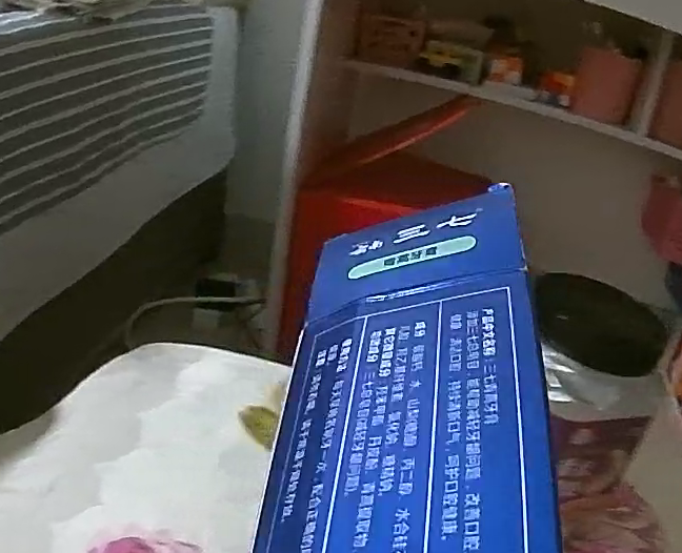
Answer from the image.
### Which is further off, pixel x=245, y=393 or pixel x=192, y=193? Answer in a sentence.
Measured from the camera, the farther of pixel x=245, y=393 and pixel x=192, y=193 is pixel x=192, y=193.

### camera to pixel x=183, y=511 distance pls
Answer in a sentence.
In camera coordinates, pixel x=183, y=511 has a depth of 0.381 metres.

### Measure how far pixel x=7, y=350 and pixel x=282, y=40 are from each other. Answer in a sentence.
distance from pixel x=7, y=350 to pixel x=282, y=40 is roughly 0.759 metres

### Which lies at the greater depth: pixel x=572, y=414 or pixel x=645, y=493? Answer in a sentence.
Out of pixel x=572, y=414 and pixel x=645, y=493, the one further from the camera is pixel x=645, y=493.

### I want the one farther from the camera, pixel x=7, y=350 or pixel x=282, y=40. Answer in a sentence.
Seen from the camera, of pixel x=7, y=350 and pixel x=282, y=40 the further one is pixel x=282, y=40.

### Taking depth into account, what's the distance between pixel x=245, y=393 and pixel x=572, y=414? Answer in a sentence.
The estimated distance from pixel x=572, y=414 to pixel x=245, y=393 is 0.252 metres.

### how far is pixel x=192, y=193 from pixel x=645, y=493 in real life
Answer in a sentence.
The actual distance between pixel x=645, y=493 and pixel x=192, y=193 is close to 0.863 metres.

